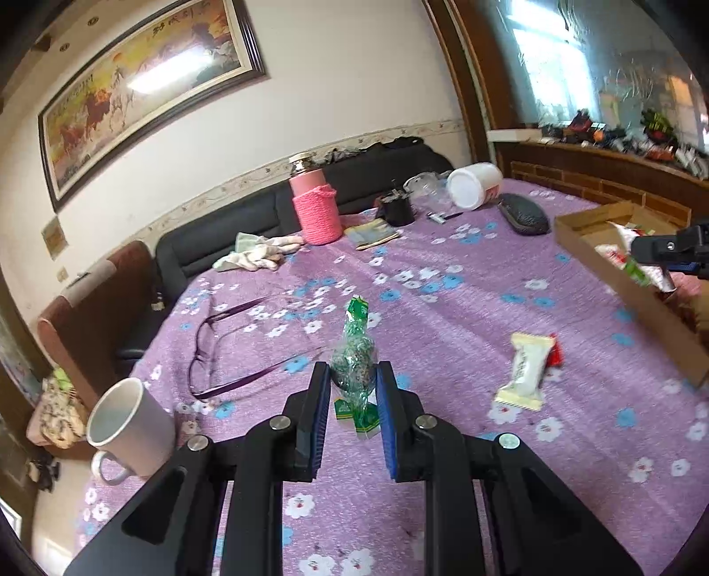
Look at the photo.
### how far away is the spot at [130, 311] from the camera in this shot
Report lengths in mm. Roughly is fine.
1078

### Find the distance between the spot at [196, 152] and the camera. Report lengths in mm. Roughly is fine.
1285

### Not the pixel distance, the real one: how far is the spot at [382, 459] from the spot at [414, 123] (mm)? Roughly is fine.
1877

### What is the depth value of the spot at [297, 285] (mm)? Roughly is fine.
406

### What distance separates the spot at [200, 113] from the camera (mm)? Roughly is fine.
1174

